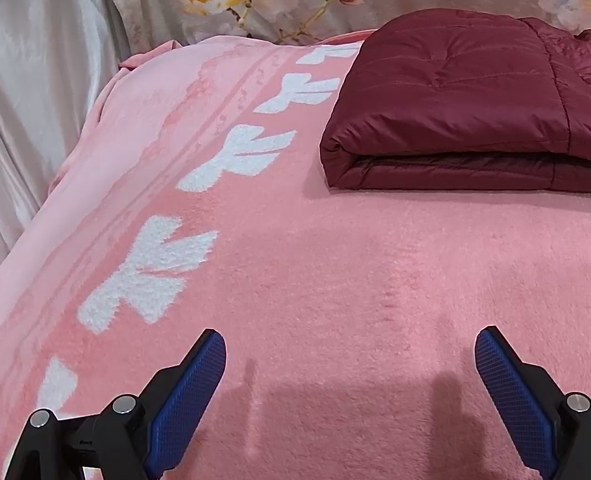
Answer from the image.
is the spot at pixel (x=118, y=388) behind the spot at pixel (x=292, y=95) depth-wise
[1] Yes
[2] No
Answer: 2
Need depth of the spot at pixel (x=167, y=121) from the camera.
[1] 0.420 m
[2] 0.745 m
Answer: 1
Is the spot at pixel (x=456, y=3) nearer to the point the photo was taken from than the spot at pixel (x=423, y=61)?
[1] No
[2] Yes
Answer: 1
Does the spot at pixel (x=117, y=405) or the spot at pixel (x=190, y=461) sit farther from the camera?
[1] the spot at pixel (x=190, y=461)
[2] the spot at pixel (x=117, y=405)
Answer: 1
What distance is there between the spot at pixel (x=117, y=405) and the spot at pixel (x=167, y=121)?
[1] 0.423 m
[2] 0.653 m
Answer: 1
